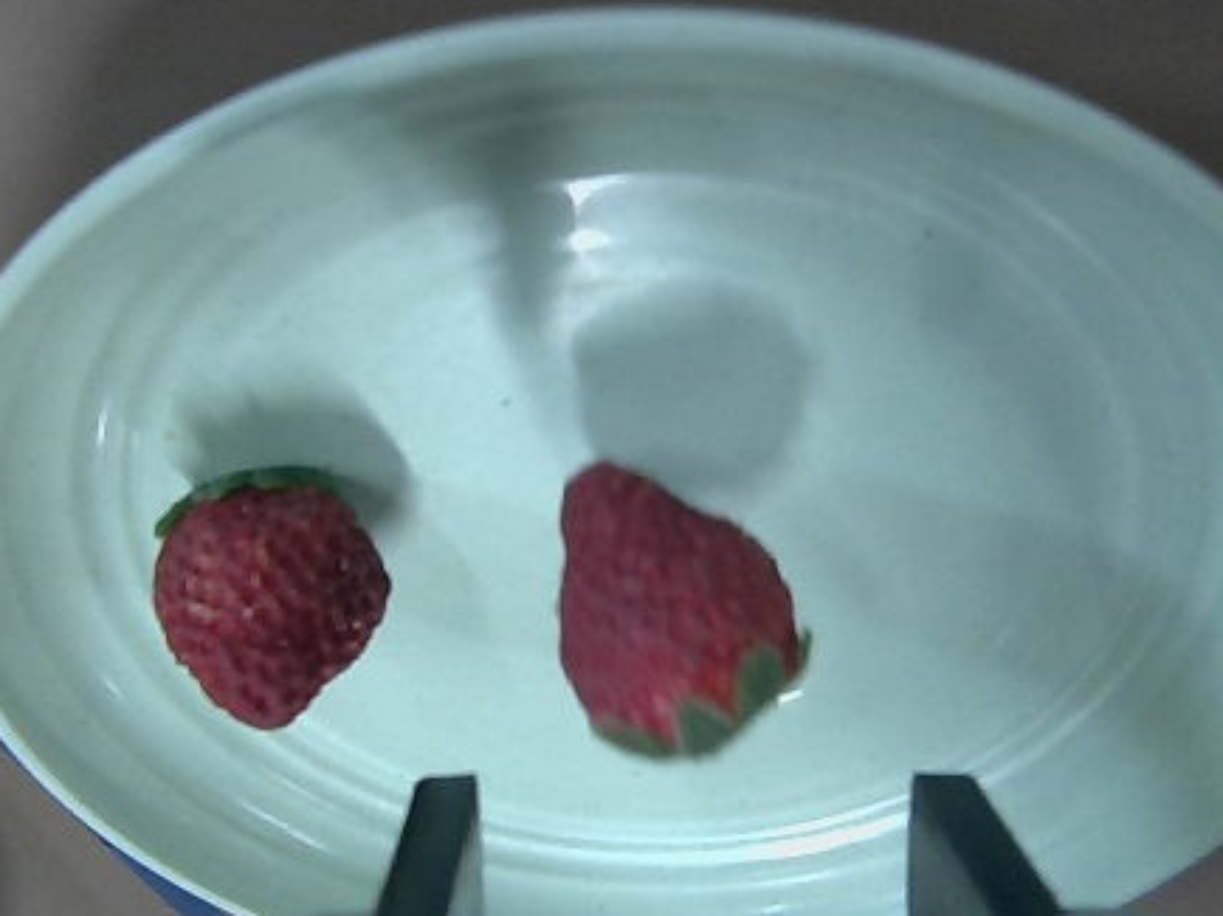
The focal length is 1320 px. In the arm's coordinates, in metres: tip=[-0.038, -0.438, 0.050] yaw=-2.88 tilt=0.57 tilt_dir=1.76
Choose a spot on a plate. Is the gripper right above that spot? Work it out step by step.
Plate: pixel (1041, 421)
Spot straight below the gripper: (697, 700)
Offset right in the picture ≈ 0.044 m
Offset up in the picture ≈ 0.026 m
Picture right, in the arm's axes = (cos(yaw), sin(yaw)) = (cos(-2.88), sin(-2.88)) = (-0.966, -0.259)
Picture up, in the arm's axes = (-sin(yaw), cos(yaw)) = (0.259, -0.966)
Move = offset right * picture right + offset up * picture up = 0.044 * (-0.966, -0.259) + 0.026 * (0.259, -0.966) = (-0.036, -0.037) m
Goal = tip + move = (-0.038, -0.438) + (-0.036, -0.037) = (-0.074, -0.475) m
Distance to move = sqrt((-0.036)^2 + (-0.037)^2) = 0.052 m
Lined up (within 0.02 m)? 0.052 >= 0.02, so no
